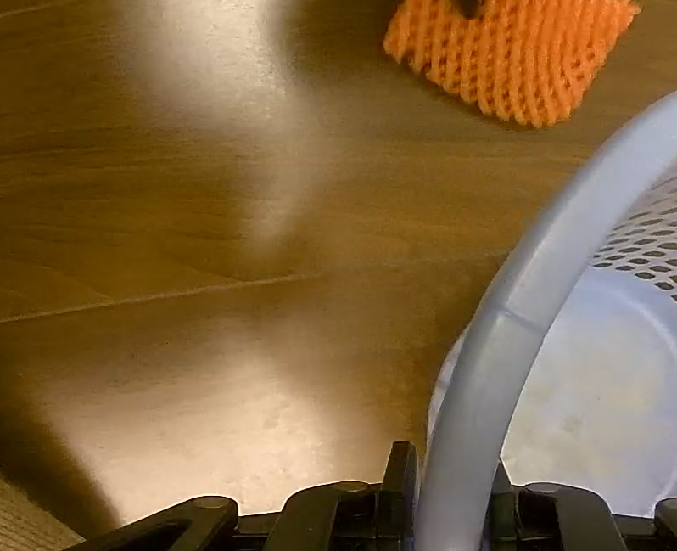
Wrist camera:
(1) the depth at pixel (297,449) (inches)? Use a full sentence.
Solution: Pixel (297,449) sits 11.6 in from the camera.
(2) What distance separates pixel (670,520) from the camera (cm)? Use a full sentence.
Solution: From where the picture was taken, pixel (670,520) is about 7.5 cm away.
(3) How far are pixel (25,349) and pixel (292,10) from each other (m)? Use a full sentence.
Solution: From pixel (25,349) to pixel (292,10) it is 0.193 m.
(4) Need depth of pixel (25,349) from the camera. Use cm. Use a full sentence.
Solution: In this image, the depth of pixel (25,349) is roughly 26.8 cm.
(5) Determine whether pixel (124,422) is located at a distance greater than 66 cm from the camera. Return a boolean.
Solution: false
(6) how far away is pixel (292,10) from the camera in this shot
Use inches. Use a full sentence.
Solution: Looking through the camera, pixel (292,10) is about 11.0 in away.
